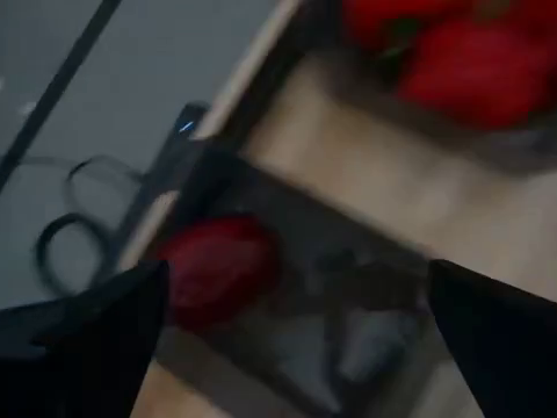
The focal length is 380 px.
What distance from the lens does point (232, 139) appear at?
0.940 feet

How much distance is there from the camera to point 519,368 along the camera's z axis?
0.243 feet

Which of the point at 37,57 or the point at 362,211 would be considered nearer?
the point at 362,211

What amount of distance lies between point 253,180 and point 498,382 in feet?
0.735

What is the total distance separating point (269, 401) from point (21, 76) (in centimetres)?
170.2

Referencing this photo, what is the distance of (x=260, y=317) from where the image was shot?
0.903 feet

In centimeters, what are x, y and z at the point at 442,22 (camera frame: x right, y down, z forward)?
(9.5, -10.8, 21.9)

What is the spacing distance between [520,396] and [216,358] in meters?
0.234

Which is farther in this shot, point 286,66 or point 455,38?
point 286,66

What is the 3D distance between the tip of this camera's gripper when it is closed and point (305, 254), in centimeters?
16.5

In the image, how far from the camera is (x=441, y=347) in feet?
0.826

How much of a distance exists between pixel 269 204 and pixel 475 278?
19.8 cm

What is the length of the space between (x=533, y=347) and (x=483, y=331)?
0.54 inches

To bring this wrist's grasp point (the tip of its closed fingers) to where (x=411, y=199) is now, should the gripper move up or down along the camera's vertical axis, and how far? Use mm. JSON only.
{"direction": "up", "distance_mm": 27}

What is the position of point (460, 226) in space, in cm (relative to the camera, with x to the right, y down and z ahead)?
(12.5, 1.2, 26.1)

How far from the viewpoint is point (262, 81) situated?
284 mm

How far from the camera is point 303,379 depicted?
264mm

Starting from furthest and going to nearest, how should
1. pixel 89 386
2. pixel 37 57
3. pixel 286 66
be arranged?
pixel 37 57, pixel 286 66, pixel 89 386

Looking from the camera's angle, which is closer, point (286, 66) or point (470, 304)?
point (470, 304)

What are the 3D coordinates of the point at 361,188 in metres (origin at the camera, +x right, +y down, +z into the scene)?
(0.060, -0.015, 0.276)

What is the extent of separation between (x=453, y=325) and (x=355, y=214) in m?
0.180

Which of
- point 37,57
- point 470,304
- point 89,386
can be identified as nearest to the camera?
point 89,386

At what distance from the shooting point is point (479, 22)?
200 millimetres

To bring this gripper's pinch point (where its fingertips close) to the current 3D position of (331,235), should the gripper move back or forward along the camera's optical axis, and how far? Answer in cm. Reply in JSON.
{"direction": "forward", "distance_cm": 16.3}

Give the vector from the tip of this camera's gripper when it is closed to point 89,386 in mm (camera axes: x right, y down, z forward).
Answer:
(-42, 12, -42)

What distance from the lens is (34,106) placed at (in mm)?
1412

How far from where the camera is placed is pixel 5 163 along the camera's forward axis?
1402 millimetres
